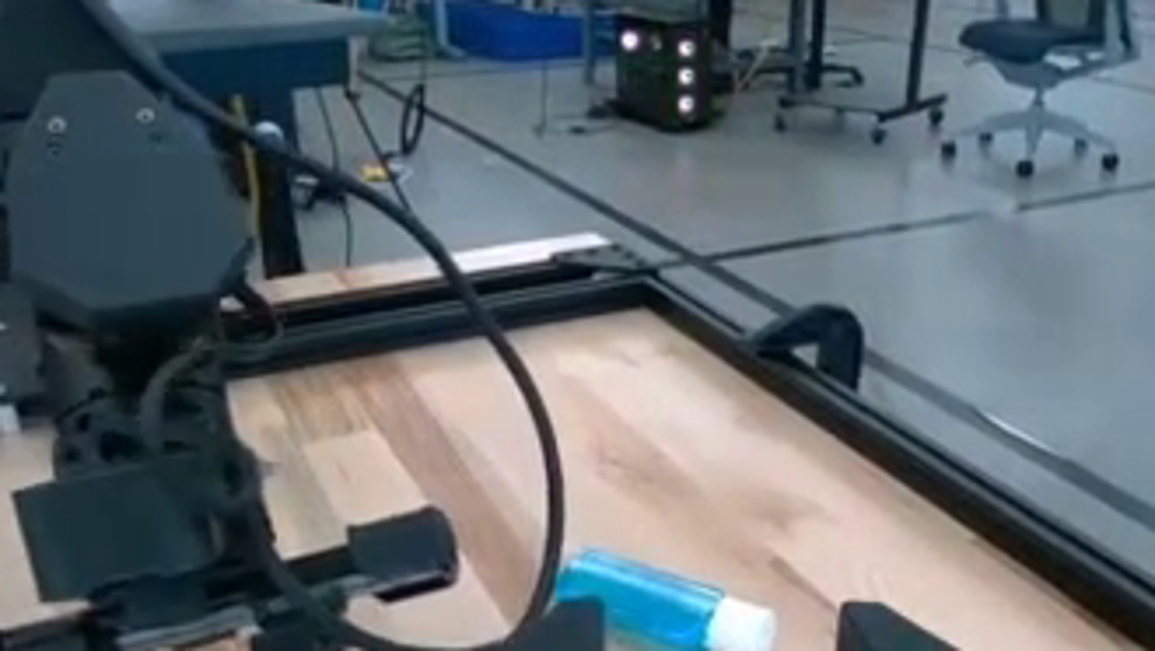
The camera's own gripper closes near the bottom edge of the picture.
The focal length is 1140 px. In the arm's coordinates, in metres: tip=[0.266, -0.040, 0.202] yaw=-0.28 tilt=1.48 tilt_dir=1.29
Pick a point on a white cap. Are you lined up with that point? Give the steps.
White cap: at (740, 628)
Spot straight below the gripper: below the image
Offset right in the image ≈ 0.036 m
Offset up in the image ≈ 0.286 m
Image right, in the arm's axes = (cos(yaw), sin(yaw)) = (cos(-0.28), sin(-0.28)) = (0.961, -0.276)
Image up, in the arm's axes = (-sin(yaw), cos(yaw)) = (0.276, 0.961)
Move = offset right × image right + offset up × image up = 0.036 × (0.961, -0.276) + 0.286 × (0.276, 0.961) = (0.114, 0.265) m
Target = tip + move = (0.266, -0.040) + (0.114, 0.265) = (0.380, 0.225) m
Distance to move = √(0.114² + 0.265²) = 0.288 m
Lined up (within 0.02 m)? 0.288 ≥ 0.02, so no
